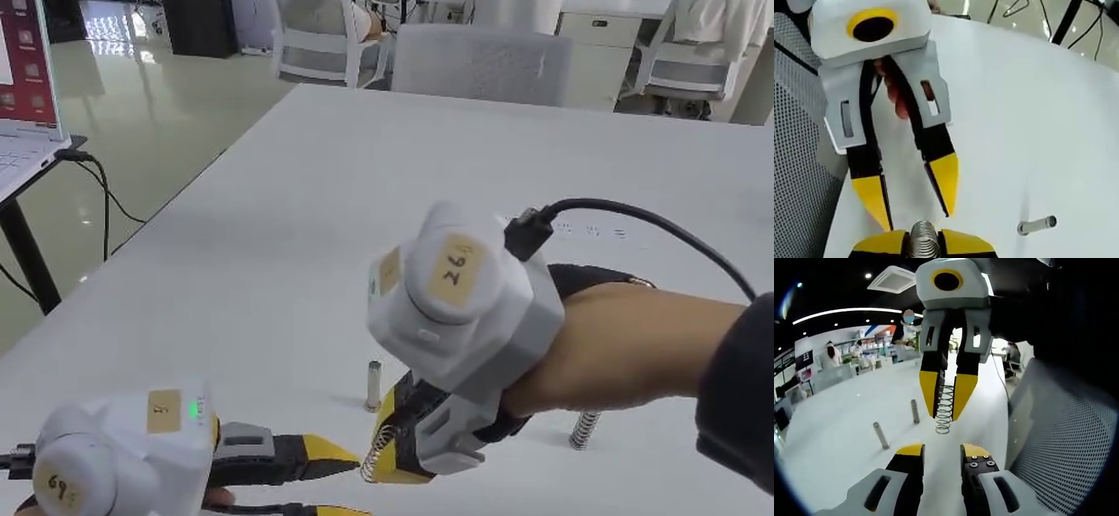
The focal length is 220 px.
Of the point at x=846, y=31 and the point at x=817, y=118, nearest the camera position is the point at x=846, y=31.
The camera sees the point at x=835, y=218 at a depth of 8 inches.
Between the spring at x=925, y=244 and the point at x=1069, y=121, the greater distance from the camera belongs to the point at x=1069, y=121.
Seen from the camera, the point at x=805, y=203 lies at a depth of 7 inches.
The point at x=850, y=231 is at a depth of 8 inches.
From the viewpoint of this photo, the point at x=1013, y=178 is 10 inches away.
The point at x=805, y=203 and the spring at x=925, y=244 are 7 inches apart.
